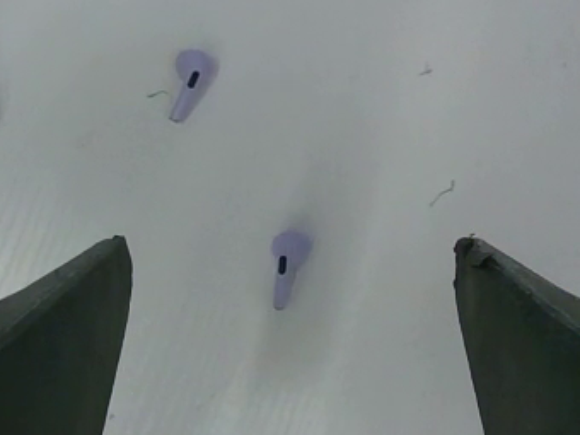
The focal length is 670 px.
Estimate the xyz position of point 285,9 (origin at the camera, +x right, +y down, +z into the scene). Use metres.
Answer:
(-0.002, -0.097, 0.304)

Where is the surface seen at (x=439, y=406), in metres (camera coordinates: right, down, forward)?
(0.065, 0.081, 0.292)

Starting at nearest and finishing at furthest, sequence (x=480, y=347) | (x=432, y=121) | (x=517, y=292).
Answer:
(x=517, y=292), (x=480, y=347), (x=432, y=121)

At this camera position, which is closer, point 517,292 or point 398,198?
point 517,292

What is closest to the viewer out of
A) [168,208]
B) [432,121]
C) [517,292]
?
[517,292]

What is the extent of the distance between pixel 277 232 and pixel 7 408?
0.206m

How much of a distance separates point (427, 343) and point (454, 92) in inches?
4.57

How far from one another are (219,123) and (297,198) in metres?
0.048

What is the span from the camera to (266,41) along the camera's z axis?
0.986 ft

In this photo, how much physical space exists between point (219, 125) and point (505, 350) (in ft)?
0.660

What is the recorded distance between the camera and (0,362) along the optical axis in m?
0.086

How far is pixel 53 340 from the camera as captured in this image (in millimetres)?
104

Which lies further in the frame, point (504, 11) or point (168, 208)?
point (504, 11)

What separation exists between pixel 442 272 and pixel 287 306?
0.071m

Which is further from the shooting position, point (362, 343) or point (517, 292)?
point (362, 343)

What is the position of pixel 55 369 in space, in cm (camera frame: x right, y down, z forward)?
(-3.6, 2.3, 10.5)

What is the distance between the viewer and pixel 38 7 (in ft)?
0.948

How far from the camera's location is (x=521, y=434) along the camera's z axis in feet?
0.356

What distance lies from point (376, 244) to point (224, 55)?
0.357 ft

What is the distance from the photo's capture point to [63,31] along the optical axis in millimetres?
289

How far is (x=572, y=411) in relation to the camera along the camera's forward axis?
8.8 centimetres

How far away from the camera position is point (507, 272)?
120 mm

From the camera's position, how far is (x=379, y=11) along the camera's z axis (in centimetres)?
31.0
